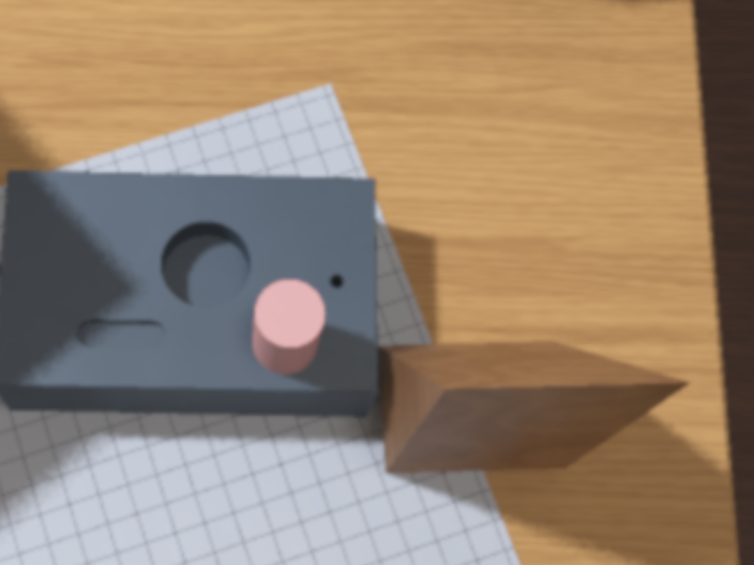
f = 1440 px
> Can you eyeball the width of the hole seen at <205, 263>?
30 millimetres
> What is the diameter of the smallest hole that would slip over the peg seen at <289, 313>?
21 millimetres
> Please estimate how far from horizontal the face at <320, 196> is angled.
0 deg
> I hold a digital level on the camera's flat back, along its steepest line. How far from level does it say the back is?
17 deg
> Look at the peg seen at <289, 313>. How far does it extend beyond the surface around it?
37 millimetres
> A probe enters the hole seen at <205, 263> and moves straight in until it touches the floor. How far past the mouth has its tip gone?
16 millimetres
